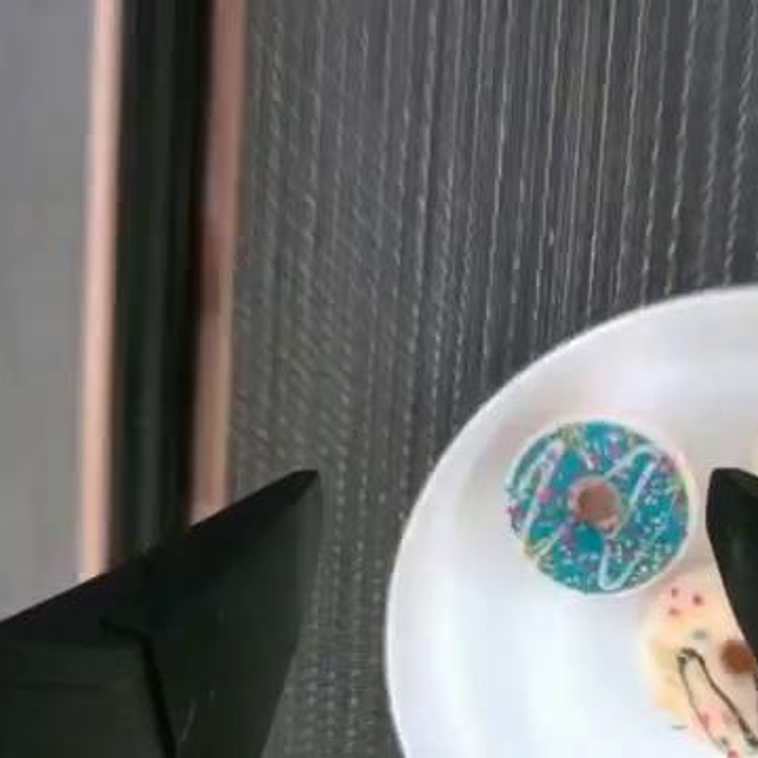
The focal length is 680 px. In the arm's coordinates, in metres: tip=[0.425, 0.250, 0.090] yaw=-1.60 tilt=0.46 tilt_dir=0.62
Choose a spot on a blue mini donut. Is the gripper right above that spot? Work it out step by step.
Blue mini donut: at (605, 556)
Where the gripper would land: (569, 467)
Gap right in the image ≈ 0.009 m
Gap up in the image ≈ -0.022 m
Image right, in the arm's axes = (cos(yaw), sin(yaw)) = (cos(-1.60), sin(-1.60)) = (-0.029, -1.000)
Image up, in the arm's axes = (-sin(yaw), cos(yaw)) = (1.000, -0.029)
Move = gap right · image right + gap up · image up = 0.009 · (-0.029, -1.000) + (-0.022) · (1.000, -0.029) = (-0.022, -0.008) m
Goal = tip + move = (0.425, 0.250) + (-0.022, -0.008) = (0.403, 0.242) m
Distance to move = √((-0.022)² + (-0.008)²) = 0.023 m
Lined up (within 0.02 m)? 0.023 ≥ 0.02, so no
